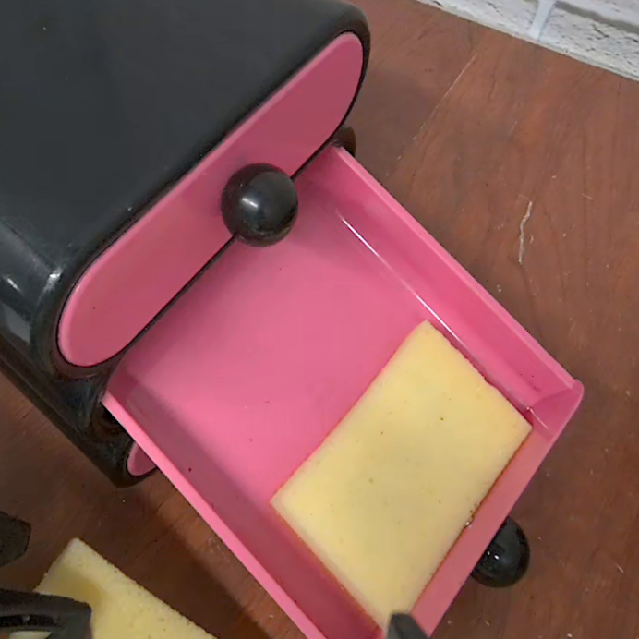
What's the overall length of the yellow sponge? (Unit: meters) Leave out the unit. 0.115
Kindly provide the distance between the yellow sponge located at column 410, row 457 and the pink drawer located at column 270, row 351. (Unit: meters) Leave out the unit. 0.082
